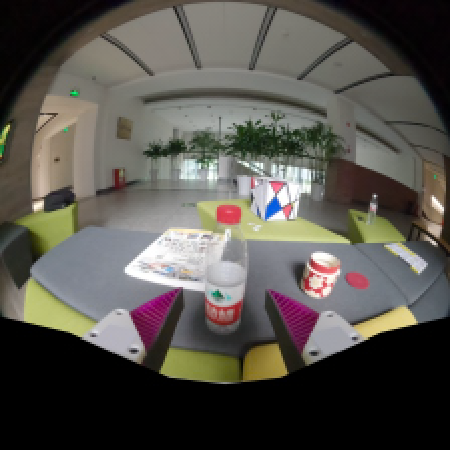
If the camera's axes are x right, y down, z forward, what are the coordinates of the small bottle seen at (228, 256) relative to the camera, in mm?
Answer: (3, 40, 222)
